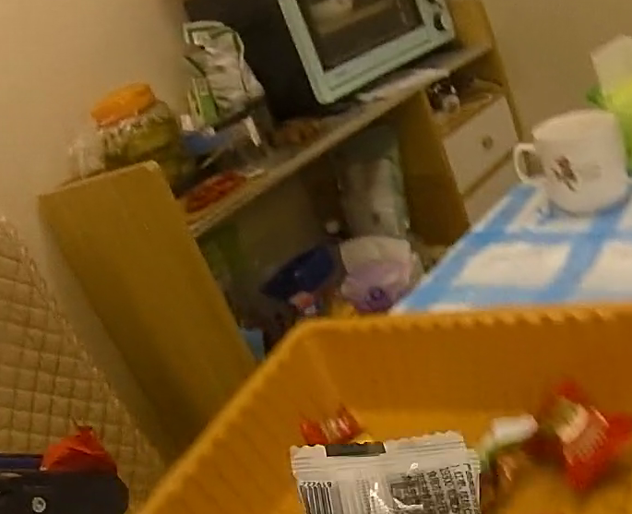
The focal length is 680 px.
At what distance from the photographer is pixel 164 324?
1.103m

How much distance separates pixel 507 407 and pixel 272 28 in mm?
959

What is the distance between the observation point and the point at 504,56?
4.852ft

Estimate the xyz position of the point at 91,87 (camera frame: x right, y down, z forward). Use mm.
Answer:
(-428, -332, 1243)

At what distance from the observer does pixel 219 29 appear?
1.246 meters

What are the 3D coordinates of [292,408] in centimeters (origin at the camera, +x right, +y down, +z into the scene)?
(-1.7, 10.3, 46.8)

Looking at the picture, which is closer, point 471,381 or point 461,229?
point 471,381

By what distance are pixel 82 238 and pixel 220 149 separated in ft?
0.909

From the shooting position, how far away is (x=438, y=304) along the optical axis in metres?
0.588

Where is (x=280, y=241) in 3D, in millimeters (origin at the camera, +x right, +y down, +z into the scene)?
(-78, -35, 1534)

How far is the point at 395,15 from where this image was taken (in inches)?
54.75

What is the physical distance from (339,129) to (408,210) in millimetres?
350

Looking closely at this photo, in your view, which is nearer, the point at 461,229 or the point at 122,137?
the point at 122,137

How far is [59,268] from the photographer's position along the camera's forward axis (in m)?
1.200

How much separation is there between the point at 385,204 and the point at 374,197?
0.028 meters

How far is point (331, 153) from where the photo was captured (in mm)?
1494

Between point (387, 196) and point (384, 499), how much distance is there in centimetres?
127.5

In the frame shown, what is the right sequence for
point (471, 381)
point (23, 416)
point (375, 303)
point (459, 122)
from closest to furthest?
point (471, 381) → point (23, 416) → point (375, 303) → point (459, 122)

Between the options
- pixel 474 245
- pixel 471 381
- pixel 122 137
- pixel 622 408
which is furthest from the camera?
pixel 122 137

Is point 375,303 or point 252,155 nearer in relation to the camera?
point 252,155

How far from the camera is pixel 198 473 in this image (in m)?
0.397

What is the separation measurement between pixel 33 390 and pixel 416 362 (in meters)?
0.710

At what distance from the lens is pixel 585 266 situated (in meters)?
0.553
